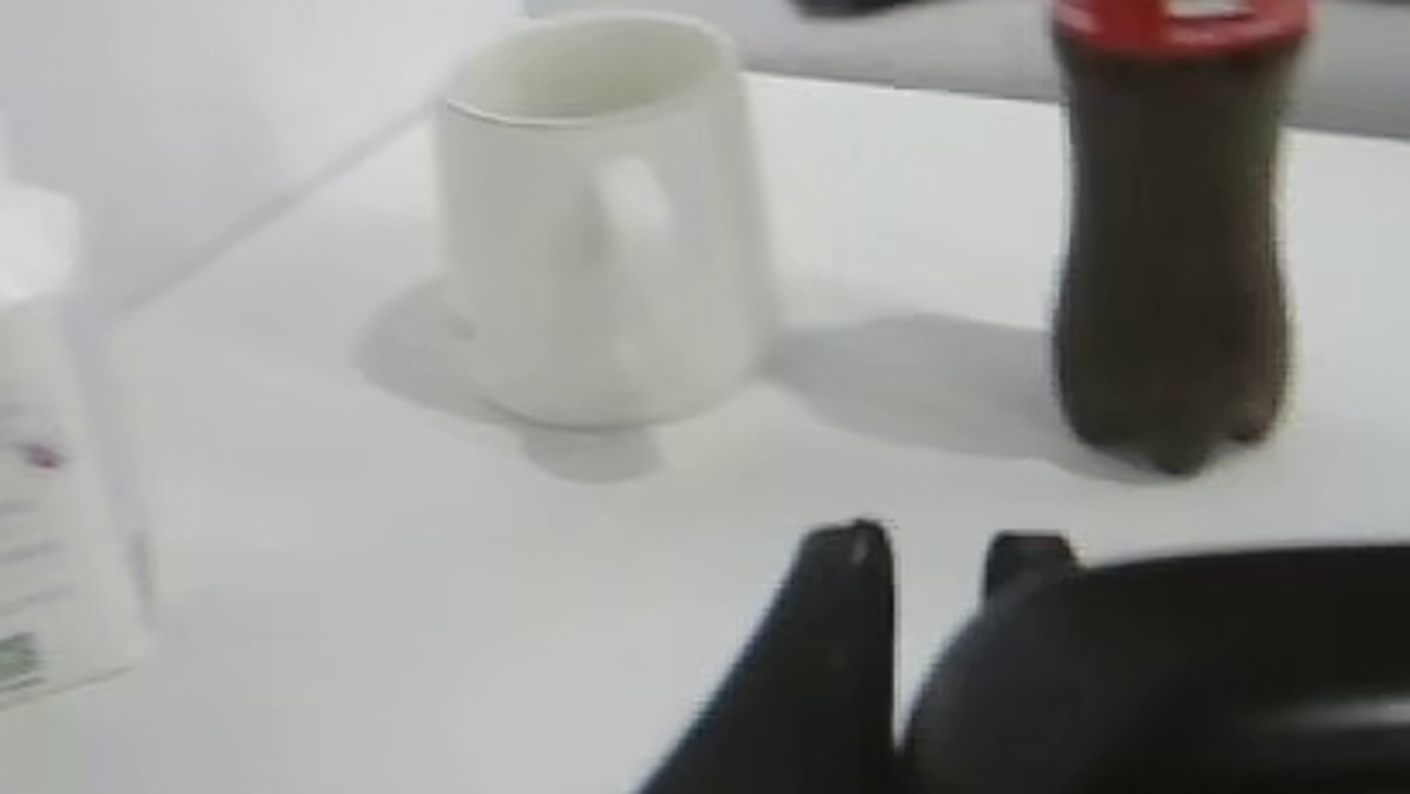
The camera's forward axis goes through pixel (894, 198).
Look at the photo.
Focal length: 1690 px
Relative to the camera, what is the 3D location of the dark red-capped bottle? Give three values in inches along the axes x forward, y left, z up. [16.0, -2.6, -0.4]
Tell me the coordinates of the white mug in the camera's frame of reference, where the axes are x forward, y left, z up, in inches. [16.8, 2.9, -0.3]
